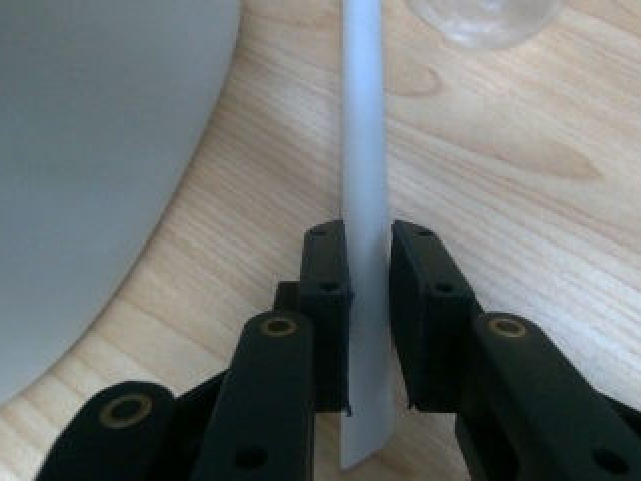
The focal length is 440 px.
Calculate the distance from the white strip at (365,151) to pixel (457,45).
53 mm.
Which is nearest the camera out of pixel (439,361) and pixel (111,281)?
Pixel (439,361).
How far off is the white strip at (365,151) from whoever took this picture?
116 mm.
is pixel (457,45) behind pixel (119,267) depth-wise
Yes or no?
Yes.
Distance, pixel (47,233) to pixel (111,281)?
31 mm.
